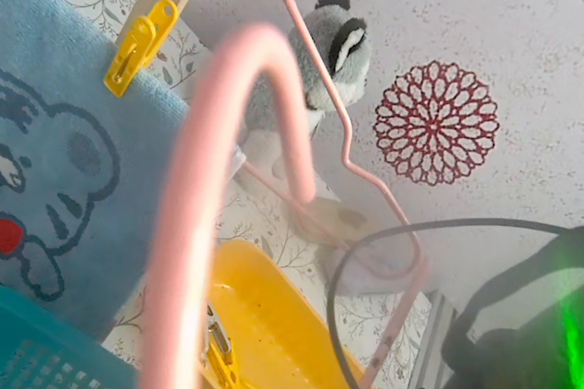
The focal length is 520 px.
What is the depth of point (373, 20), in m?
0.717
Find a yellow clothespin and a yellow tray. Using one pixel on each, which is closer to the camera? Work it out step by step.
Yellow clothespin: pixel (149, 32), depth ≈ 25.4 cm
Yellow tray: pixel (277, 330), depth ≈ 58.3 cm
Compare the depths: 25.4 < 58.3
Answer: yellow clothespin
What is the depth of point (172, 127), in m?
0.289
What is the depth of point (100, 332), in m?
0.401
